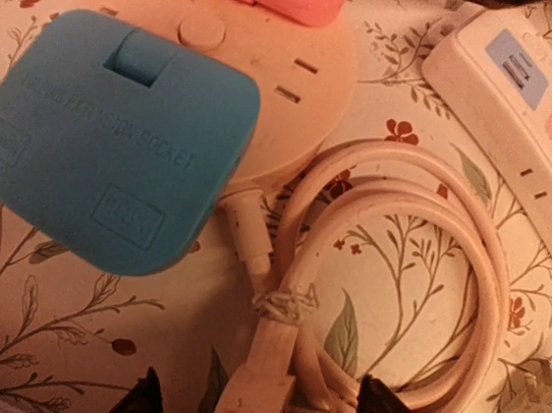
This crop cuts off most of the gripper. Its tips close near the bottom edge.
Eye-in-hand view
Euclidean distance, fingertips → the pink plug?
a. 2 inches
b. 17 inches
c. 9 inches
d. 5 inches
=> d
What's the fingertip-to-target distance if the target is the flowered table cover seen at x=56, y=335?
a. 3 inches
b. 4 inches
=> a
